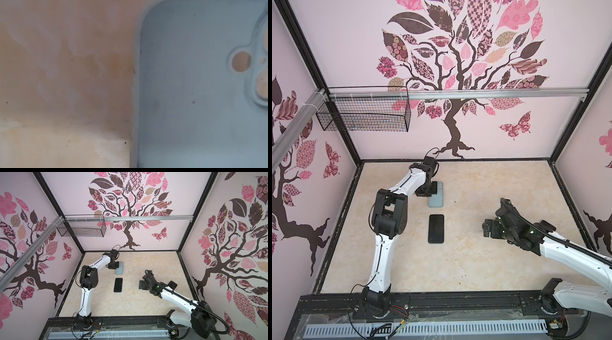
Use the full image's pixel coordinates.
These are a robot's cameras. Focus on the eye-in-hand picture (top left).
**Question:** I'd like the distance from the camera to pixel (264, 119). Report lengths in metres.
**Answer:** around 0.087 m

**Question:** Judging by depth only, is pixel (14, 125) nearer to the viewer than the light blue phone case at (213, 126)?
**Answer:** no

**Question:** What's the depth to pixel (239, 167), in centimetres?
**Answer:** around 9.3 cm

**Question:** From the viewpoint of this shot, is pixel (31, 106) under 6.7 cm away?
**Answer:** no

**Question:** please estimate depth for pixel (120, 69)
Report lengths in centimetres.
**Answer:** around 11.2 cm

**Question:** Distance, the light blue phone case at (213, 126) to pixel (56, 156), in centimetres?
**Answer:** around 9.2 cm

